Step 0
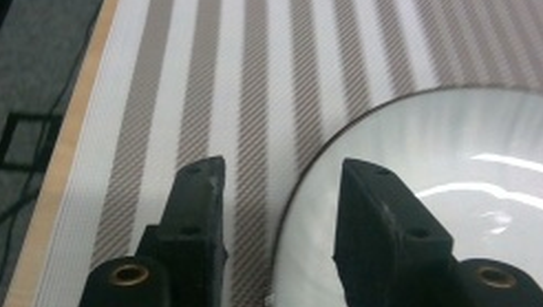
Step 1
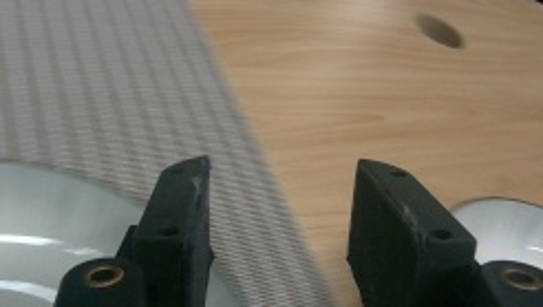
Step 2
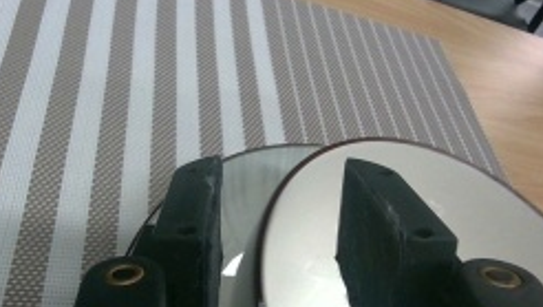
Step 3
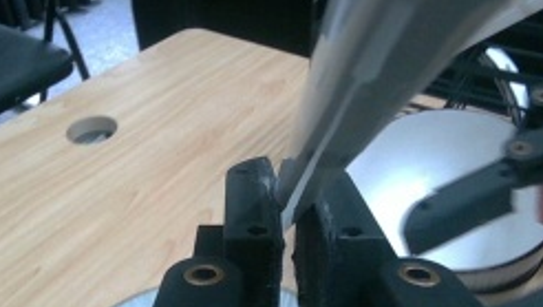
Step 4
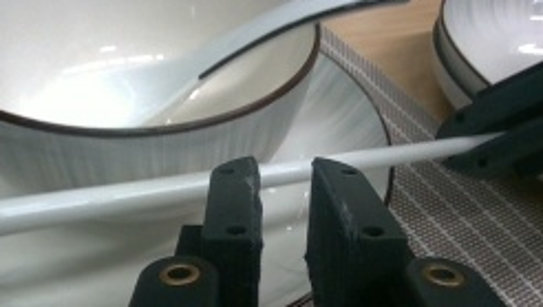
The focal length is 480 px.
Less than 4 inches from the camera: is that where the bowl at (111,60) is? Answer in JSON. {"estimate": false}
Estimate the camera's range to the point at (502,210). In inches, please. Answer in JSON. {"estimate_in": 8.3}
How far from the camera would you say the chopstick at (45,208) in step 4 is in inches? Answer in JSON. {"estimate_in": 3.7}
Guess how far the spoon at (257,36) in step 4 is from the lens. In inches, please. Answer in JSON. {"estimate_in": 5.9}
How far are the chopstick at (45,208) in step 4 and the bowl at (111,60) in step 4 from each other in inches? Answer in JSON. {"estimate_in": 4.1}
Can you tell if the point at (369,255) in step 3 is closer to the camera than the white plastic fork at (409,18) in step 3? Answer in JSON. {"estimate": false}
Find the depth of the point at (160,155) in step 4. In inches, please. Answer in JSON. {"estimate_in": 4.3}
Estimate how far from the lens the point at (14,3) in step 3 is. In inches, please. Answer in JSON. {"estimate_in": 81.1}
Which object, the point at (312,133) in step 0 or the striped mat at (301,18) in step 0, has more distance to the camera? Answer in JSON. {"estimate": "striped mat at (301,18) in step 0"}
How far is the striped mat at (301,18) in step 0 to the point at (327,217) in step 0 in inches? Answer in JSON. {"estimate_in": 4.9}
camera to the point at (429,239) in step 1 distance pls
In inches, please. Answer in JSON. {"estimate_in": 3.0}
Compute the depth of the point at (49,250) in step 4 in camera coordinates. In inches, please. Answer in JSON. {"estimate_in": 6.1}
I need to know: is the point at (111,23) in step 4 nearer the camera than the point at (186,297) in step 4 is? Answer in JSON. {"estimate": false}
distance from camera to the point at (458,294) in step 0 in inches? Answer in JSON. {"estimate_in": 2.7}
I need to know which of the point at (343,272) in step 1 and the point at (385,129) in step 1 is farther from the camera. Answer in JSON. {"estimate": "point at (385,129) in step 1"}
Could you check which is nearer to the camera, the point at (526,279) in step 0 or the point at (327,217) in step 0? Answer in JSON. {"estimate": "point at (526,279) in step 0"}
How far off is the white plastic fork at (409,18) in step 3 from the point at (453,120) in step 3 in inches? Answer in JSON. {"estimate_in": 11.1}
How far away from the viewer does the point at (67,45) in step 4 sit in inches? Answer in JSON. {"estimate_in": 6.9}
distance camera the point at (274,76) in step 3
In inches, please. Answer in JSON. {"estimate_in": 21.9}
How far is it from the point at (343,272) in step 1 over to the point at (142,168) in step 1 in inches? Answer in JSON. {"estimate_in": 4.2}
